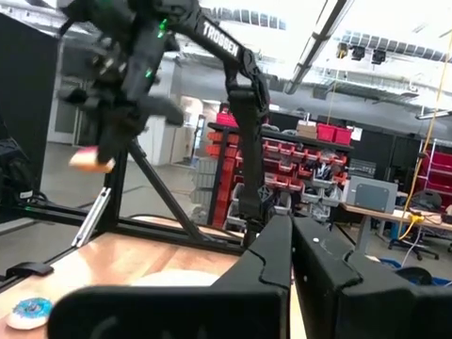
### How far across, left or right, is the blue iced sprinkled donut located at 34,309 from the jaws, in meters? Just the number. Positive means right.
-0.305

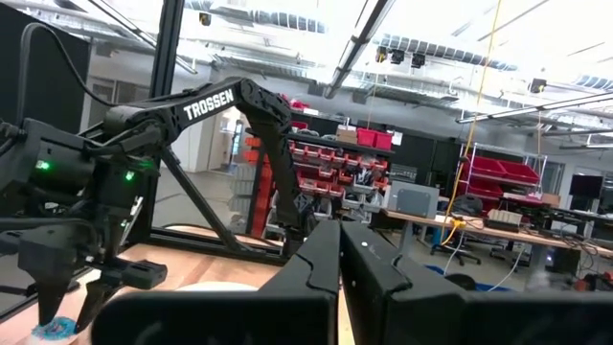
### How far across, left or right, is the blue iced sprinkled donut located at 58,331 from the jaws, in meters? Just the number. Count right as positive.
-0.310

